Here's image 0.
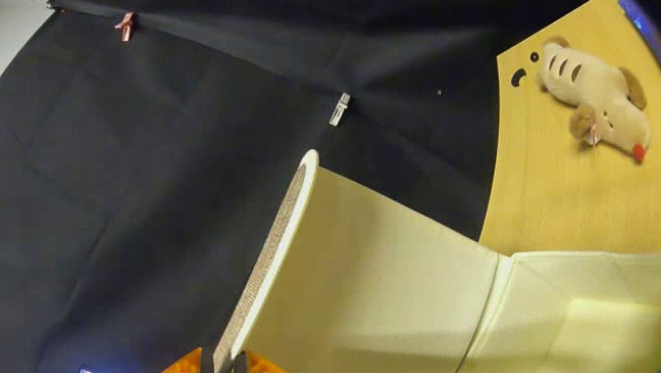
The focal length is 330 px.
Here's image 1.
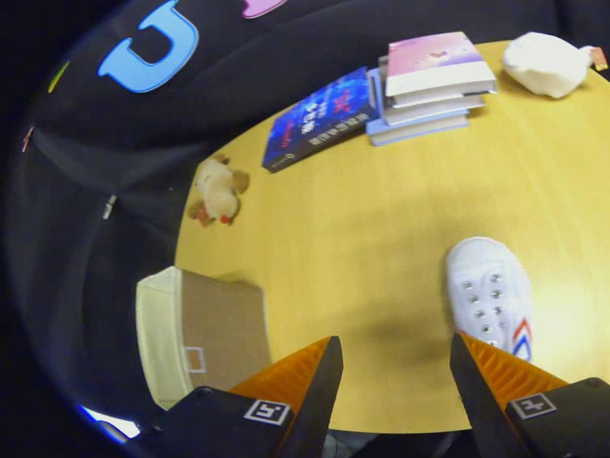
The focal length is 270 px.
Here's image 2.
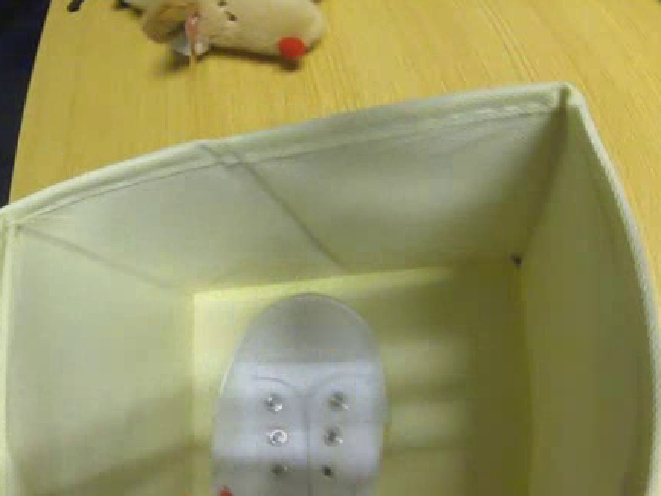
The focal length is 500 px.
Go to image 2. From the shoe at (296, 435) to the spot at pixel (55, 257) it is 0.143 meters.
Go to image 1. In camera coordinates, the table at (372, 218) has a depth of 0.362 meters.
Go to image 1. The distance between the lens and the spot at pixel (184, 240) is 0.753 meters.
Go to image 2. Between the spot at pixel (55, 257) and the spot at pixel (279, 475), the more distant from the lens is the spot at pixel (279, 475).
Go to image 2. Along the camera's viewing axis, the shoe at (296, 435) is 0.219 meters out.
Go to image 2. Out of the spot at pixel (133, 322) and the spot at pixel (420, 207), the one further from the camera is the spot at pixel (133, 322).
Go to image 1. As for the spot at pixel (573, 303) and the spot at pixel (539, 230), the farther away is the spot at pixel (539, 230).
